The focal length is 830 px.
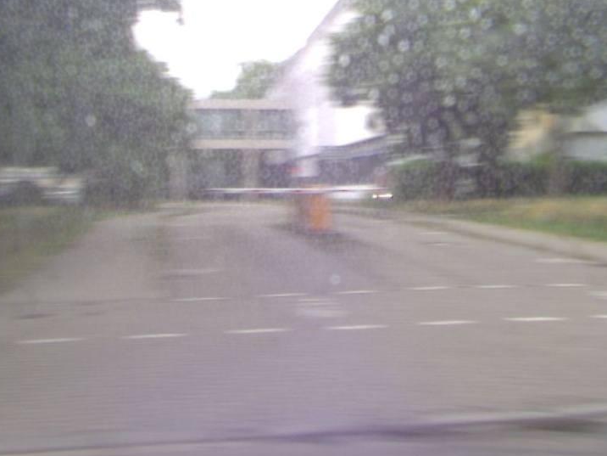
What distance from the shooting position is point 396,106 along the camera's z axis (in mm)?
31298

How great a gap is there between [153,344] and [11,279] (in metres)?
5.26

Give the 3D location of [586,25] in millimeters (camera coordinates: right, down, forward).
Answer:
(8694, -5985, 25321)

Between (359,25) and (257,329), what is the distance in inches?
953

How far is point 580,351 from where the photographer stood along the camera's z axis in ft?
24.6

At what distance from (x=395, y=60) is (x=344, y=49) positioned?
3838mm

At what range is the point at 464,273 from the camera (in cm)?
1312

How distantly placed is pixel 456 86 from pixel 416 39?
13.2 ft

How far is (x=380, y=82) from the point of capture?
3079cm

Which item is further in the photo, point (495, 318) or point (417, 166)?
point (417, 166)

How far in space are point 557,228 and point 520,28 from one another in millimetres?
7065

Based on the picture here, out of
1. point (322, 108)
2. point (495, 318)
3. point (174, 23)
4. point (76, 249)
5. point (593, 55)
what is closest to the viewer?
point (495, 318)

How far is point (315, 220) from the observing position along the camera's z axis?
65.8ft

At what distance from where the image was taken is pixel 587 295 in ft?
35.2

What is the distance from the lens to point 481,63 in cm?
2595

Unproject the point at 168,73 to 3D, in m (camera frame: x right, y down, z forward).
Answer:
(-7.71, -8.51, 47.41)

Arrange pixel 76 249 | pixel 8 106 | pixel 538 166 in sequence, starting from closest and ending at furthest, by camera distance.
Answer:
pixel 76 249 → pixel 8 106 → pixel 538 166

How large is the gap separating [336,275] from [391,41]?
22597mm

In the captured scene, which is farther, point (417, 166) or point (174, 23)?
point (417, 166)

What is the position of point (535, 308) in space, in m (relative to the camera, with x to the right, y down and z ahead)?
(2.71, 0.89, 9.75)

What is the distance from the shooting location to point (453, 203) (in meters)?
33.2

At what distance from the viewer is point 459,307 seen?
9.78 meters

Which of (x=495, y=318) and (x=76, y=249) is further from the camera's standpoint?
(x=76, y=249)
